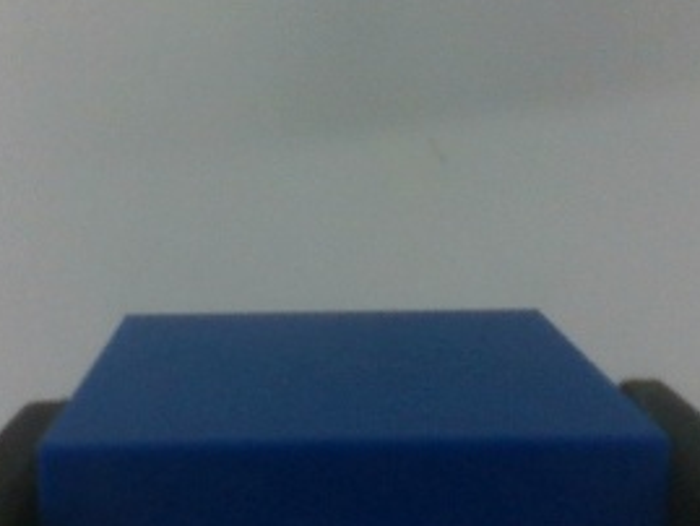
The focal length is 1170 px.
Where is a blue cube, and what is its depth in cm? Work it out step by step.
Position in the image: (347, 485)
Endpoints: (40, 484), (664, 484)
Apparent size = 664 - 40 = 624 px
Real size ≈ 5.4 cm
Depth = focal length * real size / apparent size = 1170 * 5.4 / 624 = 10.1 cm
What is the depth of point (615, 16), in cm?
22.6
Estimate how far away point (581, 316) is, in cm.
22.9
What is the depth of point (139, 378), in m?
0.128
